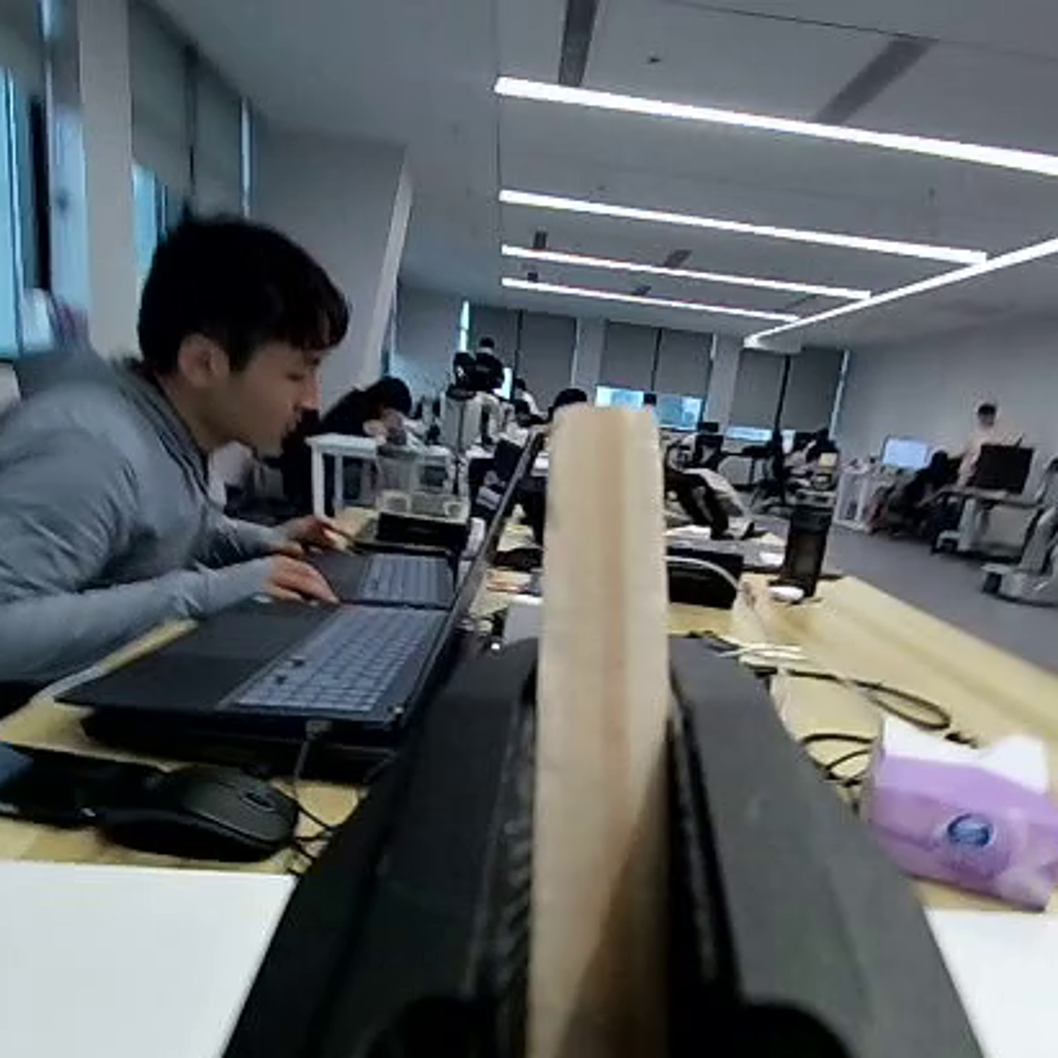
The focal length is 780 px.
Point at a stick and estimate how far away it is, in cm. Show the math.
Location: (598, 776)
Edges: (534, 819), (665, 819)
Apparent size = 665 - 534 = 131 px
True size ~ 1.2 cm
Distance from the camera = focal length * true size / apparent size = 780 * 1.2 / 131 = 7.1 cm
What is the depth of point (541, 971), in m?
0.07
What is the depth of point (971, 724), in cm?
89.4
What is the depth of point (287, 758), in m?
0.60
